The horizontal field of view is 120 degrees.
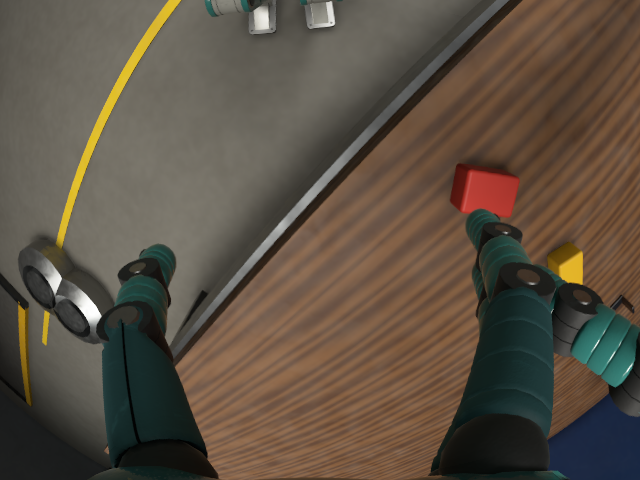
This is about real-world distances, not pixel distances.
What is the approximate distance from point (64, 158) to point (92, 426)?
306.0cm

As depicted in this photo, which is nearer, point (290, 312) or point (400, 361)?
point (290, 312)

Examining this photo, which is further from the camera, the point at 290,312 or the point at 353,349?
the point at 353,349

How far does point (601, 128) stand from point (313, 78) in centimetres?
92.9

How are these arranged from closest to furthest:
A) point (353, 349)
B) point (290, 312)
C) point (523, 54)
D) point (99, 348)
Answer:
point (523, 54) < point (290, 312) < point (353, 349) < point (99, 348)

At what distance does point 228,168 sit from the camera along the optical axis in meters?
1.119

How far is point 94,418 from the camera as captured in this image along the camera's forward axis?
7.116ft

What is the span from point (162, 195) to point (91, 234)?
1.725 feet

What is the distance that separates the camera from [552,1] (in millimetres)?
181

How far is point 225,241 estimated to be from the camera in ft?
4.118

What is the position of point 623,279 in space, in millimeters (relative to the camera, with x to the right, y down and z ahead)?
(515, 67, 330)

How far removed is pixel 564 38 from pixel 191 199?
49.42 inches

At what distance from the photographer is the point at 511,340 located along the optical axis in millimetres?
50

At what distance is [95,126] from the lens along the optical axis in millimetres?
1013

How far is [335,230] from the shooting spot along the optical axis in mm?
299

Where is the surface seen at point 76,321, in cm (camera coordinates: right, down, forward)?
(-136.3, 45.6, 128.3)

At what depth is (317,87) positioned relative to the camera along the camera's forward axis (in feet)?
3.240

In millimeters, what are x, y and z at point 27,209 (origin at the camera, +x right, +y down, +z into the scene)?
(-1694, -177, 1181)

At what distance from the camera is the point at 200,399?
435 mm

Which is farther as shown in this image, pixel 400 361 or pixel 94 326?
pixel 94 326

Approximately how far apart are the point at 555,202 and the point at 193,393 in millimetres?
585

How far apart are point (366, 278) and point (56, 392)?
363.2 centimetres

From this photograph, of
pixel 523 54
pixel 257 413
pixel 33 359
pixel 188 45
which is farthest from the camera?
pixel 33 359
